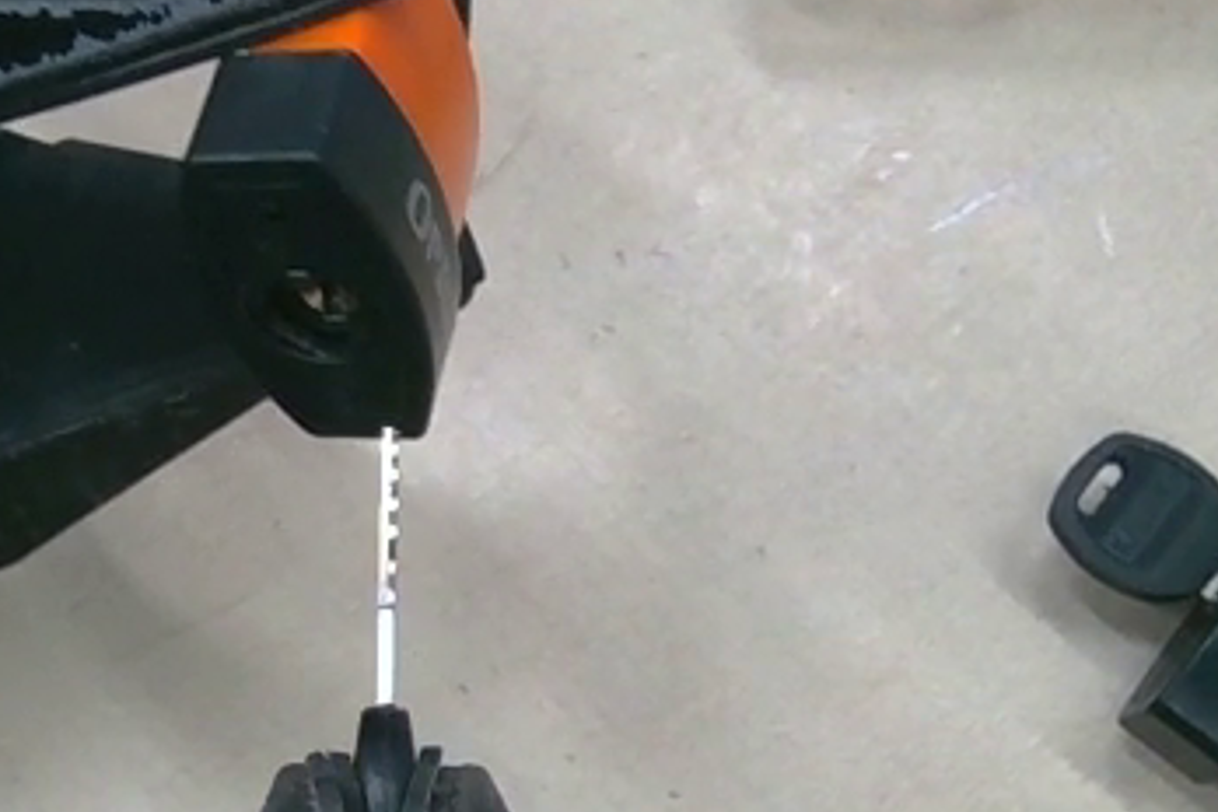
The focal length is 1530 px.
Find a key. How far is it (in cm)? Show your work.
Pixel: (1146, 523)
Endpoints: (1079, 465), (1214, 577)
Apparent size = √((1214 − 1079)² + (577 − 465)²) = 175 px
Actual size ≈ 2.8 cm
Depth = focal length × actual size ÷ apparent size = 1530 × 2.8 ÷ 175 = 24.5 cm
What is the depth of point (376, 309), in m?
0.160
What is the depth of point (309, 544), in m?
0.305
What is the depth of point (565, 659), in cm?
28.8
